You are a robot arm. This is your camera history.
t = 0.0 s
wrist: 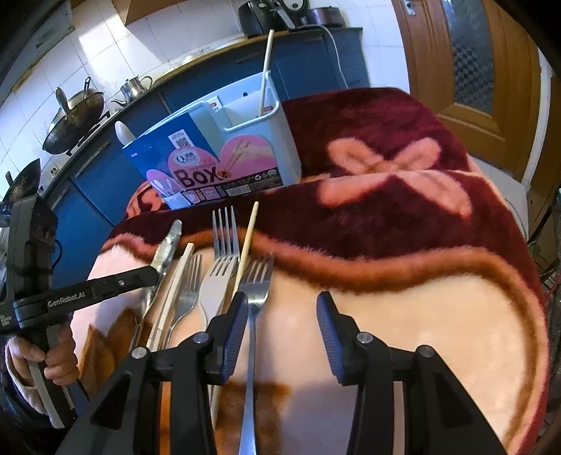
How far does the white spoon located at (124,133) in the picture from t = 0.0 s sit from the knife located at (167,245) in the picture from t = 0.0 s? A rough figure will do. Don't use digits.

Fifteen centimetres

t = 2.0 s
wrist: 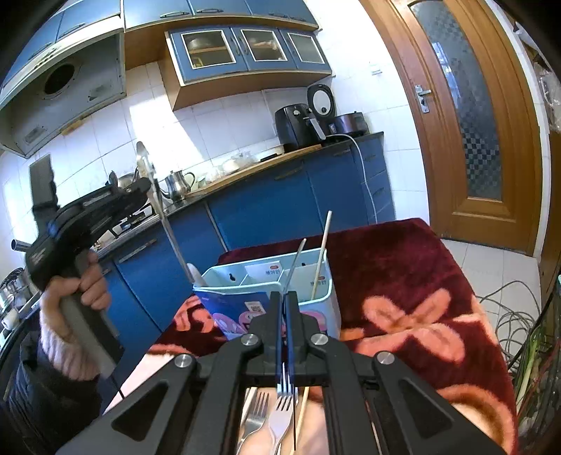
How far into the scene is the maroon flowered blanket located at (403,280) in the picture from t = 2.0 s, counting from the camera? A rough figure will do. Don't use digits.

Thirty-one centimetres

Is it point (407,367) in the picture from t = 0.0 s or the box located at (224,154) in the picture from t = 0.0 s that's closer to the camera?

Point (407,367) in the picture from t = 0.0 s

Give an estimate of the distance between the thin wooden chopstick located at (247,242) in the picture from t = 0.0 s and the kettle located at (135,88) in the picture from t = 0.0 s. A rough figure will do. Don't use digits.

One hundred six centimetres

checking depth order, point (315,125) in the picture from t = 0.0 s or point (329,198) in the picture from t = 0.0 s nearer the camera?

Point (329,198) in the picture from t = 0.0 s

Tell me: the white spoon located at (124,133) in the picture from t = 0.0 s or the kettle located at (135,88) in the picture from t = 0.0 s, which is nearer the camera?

The white spoon

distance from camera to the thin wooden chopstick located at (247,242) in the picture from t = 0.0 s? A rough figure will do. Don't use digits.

Seventeen centimetres

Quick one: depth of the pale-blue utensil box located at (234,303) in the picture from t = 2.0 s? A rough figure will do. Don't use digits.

Twenty-five centimetres

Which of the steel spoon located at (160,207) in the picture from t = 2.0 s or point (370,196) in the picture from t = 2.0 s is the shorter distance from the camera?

The steel spoon located at (160,207) in the picture from t = 2.0 s

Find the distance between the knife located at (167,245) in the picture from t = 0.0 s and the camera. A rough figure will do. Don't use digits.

Twenty centimetres

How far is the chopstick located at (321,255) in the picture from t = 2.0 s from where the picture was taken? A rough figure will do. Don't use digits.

Twenty-six centimetres

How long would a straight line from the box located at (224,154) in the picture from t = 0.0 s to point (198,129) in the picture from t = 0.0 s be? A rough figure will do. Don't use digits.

Four centimetres

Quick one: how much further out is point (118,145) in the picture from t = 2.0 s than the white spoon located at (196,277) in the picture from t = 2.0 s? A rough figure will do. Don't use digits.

Fifty-four centimetres

